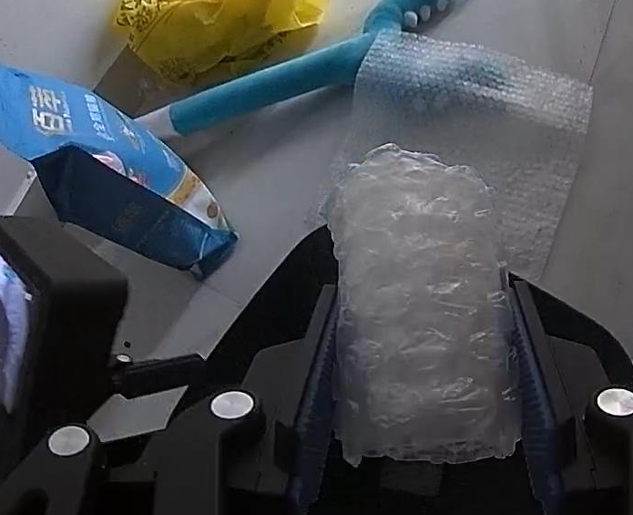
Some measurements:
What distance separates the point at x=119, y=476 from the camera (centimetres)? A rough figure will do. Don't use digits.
eight centimetres
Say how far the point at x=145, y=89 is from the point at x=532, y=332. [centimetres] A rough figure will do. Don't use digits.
ninety centimetres
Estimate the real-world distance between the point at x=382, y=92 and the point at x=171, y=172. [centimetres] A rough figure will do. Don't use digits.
twenty-eight centimetres
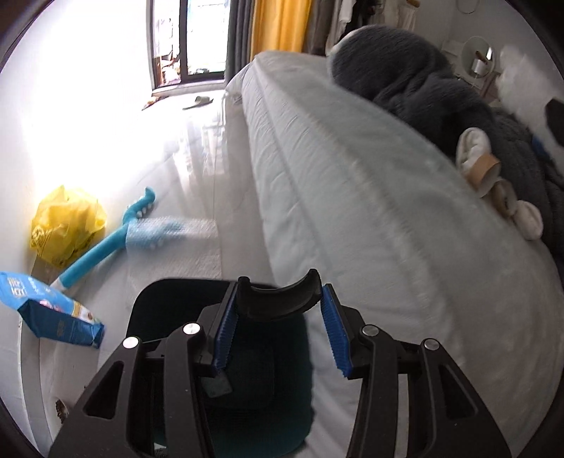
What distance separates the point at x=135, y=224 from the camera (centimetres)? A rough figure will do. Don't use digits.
fifty-seven centimetres
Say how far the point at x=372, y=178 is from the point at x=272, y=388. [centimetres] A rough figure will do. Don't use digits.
forty-five centimetres
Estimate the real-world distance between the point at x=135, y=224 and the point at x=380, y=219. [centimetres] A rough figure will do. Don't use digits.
sixty-eight centimetres
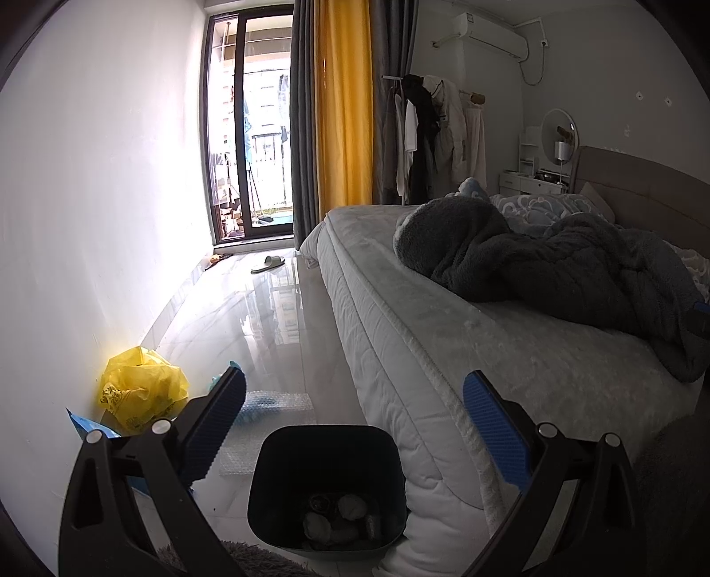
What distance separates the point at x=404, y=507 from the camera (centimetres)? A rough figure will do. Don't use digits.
thirty centimetres
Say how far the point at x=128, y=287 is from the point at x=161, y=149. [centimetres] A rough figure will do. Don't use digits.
eighty-three centimetres
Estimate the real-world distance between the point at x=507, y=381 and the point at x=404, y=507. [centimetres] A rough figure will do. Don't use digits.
twenty-three centimetres
